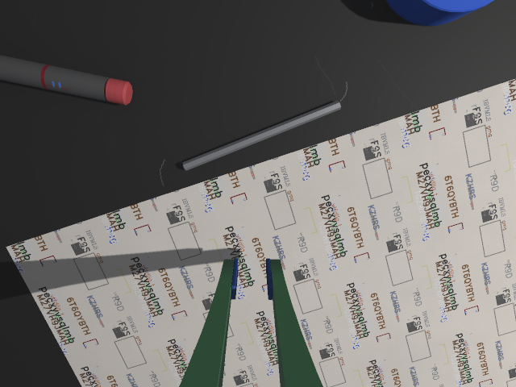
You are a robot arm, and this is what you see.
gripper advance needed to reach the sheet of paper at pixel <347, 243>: 0.7 inches
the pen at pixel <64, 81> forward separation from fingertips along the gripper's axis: 0.3 inches
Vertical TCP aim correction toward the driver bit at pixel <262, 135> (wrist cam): up
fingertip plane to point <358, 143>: 0.8 inches
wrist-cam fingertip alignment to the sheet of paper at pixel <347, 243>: right by 2.0 inches, up by 0.1 inches
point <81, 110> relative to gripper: left by 3.2 inches, up by 2.8 inches, forward by 0.7 inches
